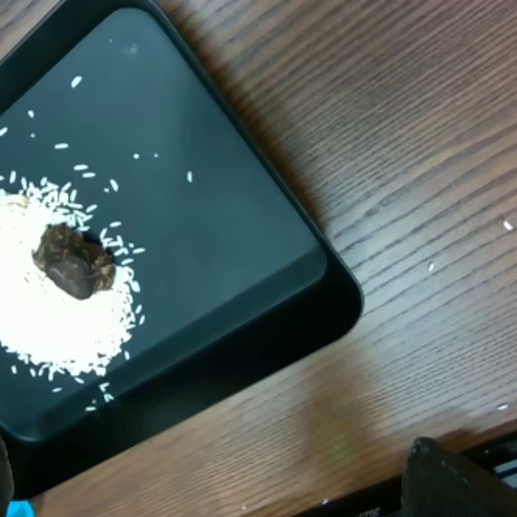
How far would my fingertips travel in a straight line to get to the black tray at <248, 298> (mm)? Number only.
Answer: 194
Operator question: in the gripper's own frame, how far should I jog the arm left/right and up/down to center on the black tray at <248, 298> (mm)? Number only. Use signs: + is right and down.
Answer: 24, 58
